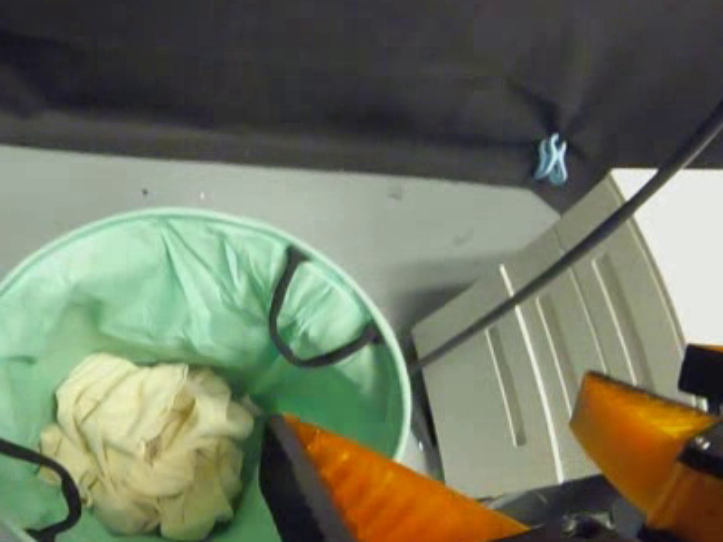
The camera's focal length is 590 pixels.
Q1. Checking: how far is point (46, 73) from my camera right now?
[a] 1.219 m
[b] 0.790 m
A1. [b]

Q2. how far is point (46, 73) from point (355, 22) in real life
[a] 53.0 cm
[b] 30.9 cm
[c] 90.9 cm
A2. [a]

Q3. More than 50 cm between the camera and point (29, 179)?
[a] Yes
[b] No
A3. [a]

